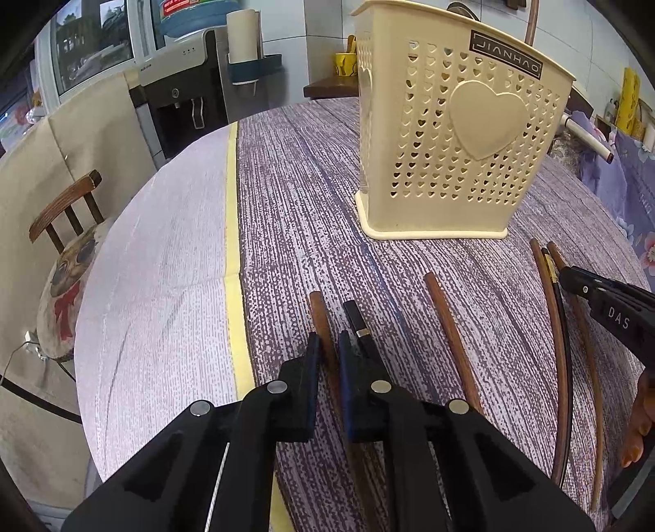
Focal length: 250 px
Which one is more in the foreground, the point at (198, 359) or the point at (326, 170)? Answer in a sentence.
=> The point at (198, 359) is closest.
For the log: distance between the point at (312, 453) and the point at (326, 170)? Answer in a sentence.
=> That's roughly 23.4cm.
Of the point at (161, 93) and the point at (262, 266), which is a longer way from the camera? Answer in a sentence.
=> The point at (161, 93) is deeper.
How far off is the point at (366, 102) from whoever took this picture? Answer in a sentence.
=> I'd estimate 11.9cm.
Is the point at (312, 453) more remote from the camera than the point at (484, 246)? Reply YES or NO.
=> NO
